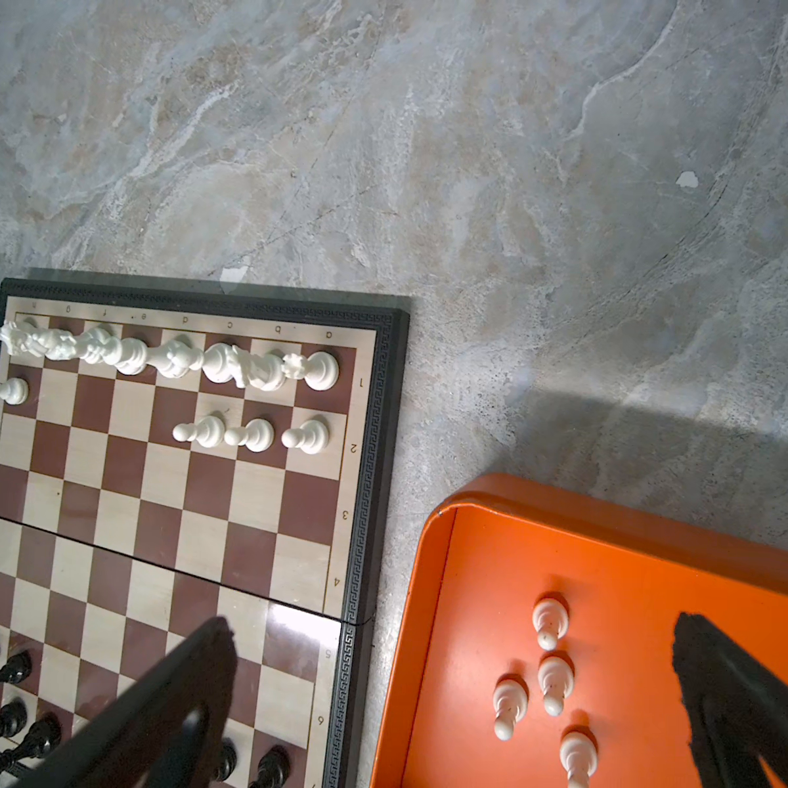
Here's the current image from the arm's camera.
<question>Where should a highlight box go to cover the white pawn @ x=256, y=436, right or left?</question>
<answer>left</answer>
<question>Where would you grab the white pawn, its left or right side, to pull it out toward the nearest side edge of the image?</question>
<answer>left</answer>
